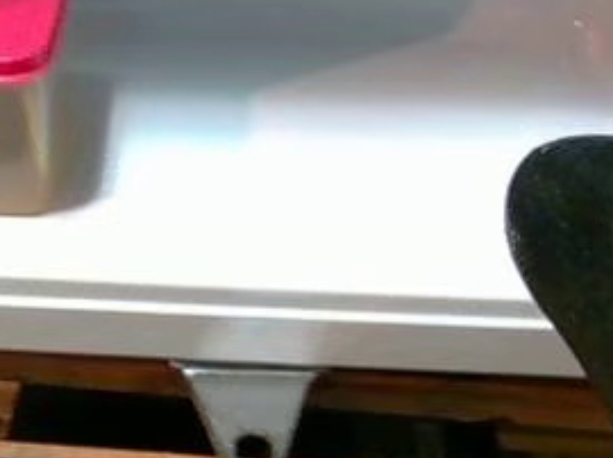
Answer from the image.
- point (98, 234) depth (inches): 11.7
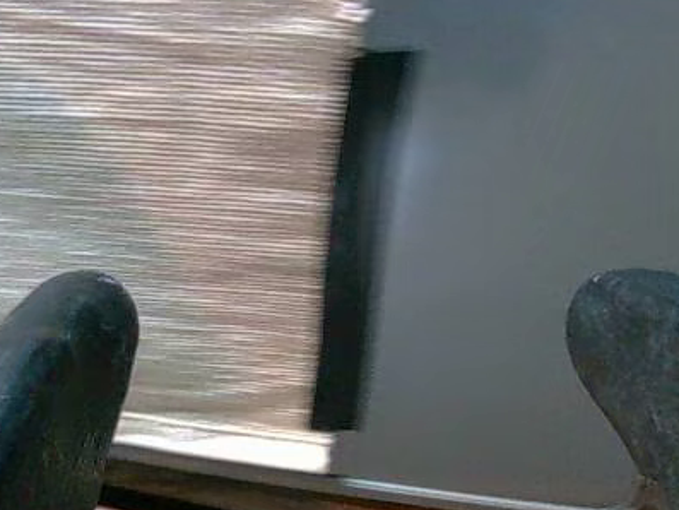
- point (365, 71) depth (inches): 6.2
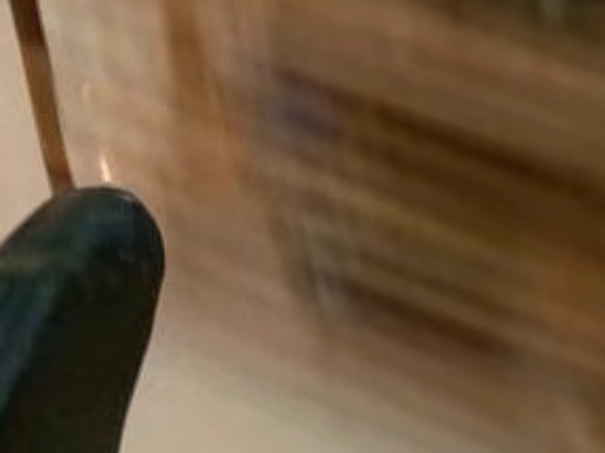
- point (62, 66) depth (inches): 29.1
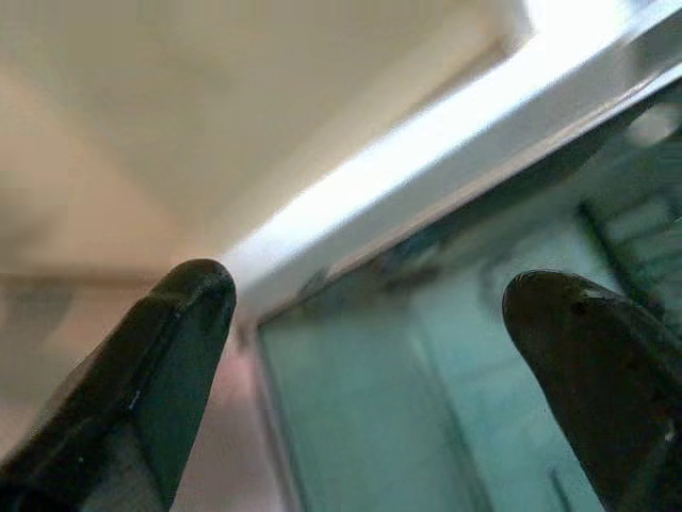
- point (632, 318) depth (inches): 2.7
